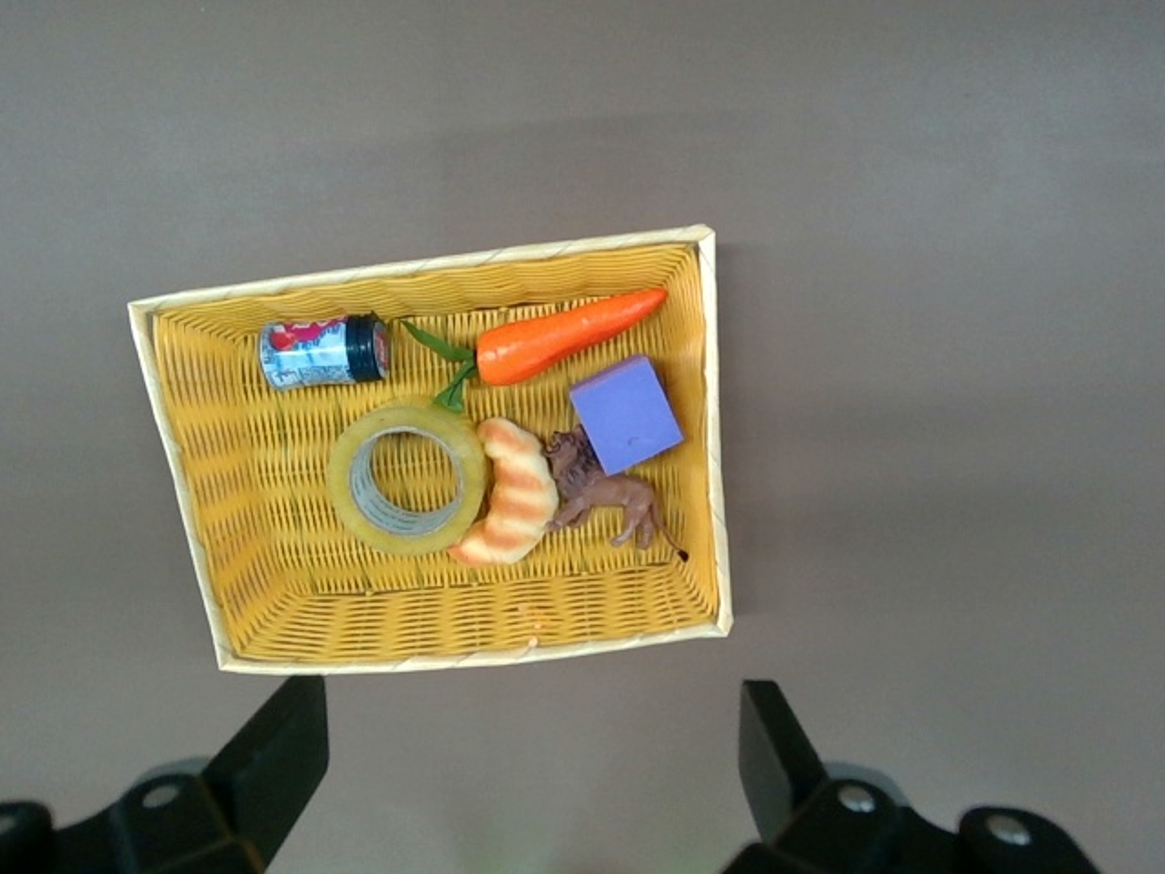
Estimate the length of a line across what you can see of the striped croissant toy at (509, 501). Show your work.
Actual size ≈ 10.2 cm
Edge pixels: (495, 563), (526, 431)
Size in the image = √((526 − 495)² + (563 − 431)²) = 136 px
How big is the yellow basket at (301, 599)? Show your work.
Actual size ≈ 38.4 cm
Edge pixels: (179, 500), (718, 428)
Size in the image = √((718 − 179)² + (500 − 428)²) = 544 px
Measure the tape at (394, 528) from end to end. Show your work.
Actual size ≈ 11.3 cm
Edge pixels: (328, 477), (486, 477)
Size in the image = 486 − 328 = 158 px
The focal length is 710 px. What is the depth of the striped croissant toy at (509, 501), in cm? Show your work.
Depth = focal length × actual size ÷ size in the image = 710 × 10.2 ÷ 136 = 53.2 cm
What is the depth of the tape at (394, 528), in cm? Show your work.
Depth = focal length × actual size ÷ size in the image = 710 × 11.3 ÷ 158 = 50.8 cm
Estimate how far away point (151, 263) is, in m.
0.521
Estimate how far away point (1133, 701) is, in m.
0.595
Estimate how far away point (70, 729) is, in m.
0.606
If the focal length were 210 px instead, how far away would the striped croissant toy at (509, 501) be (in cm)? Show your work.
Depth = focal length × actual size ÷ size in the image = 210 × 10.2 ÷ 136 = 15.8 cm
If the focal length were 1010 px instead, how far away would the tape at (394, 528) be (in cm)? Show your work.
Depth = focal length × actual size ÷ size in the image = 1010 × 11.3 ÷ 158 = 72.2 cm
